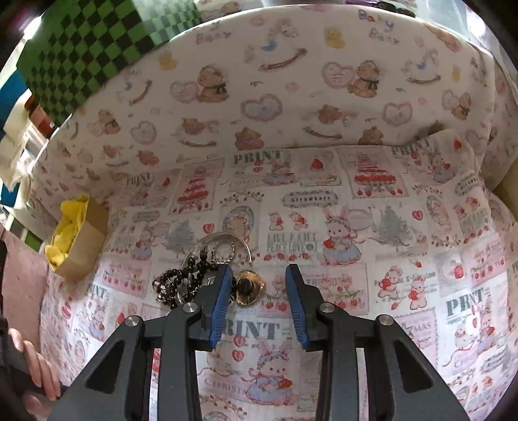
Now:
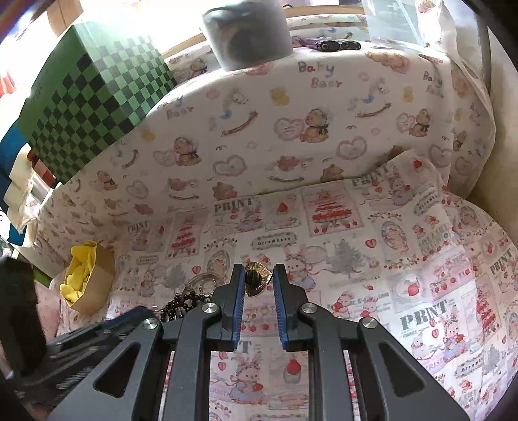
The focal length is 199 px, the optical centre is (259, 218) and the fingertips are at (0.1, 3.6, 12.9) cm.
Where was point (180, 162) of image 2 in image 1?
[202, 97]
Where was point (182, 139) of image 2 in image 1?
[210, 68]
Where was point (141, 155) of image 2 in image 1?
[155, 88]
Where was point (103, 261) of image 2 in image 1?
[95, 218]
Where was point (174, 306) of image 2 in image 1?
[173, 280]
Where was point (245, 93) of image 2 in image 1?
[296, 26]
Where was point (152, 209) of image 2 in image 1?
[158, 158]
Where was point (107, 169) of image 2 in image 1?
[110, 106]
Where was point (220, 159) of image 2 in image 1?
[252, 97]
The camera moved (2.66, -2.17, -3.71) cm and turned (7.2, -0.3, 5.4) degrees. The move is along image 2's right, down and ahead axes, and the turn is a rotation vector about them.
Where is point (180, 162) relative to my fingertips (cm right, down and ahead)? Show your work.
In image 1: (202, 97)
Lens distortion: too large to triangulate
Depth by eye: about 19.9 cm
Right of the camera: about -8.6 cm
Down from the camera: about -6.1 cm
From the fingertips = (right, down, depth) - fingertips = (-8.6, -6.1, 19.9) - (0.1, 3.6, 12.9) = (-8.7, -9.7, 7.0) cm
Is that point where the fingertips would close? no
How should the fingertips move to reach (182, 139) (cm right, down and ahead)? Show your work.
In image 1: (210, 68)
Lens distortion: too large to triangulate
Depth by eye: about 17.5 cm
Right of the camera: about -7.6 cm
Down from the camera: about -7.8 cm
From the fingertips = (right, down, depth) - fingertips = (-7.6, -7.8, 17.5) - (0.1, 3.6, 12.9) = (-7.7, -11.4, 4.6) cm
Is that point where the fingertips would close? no
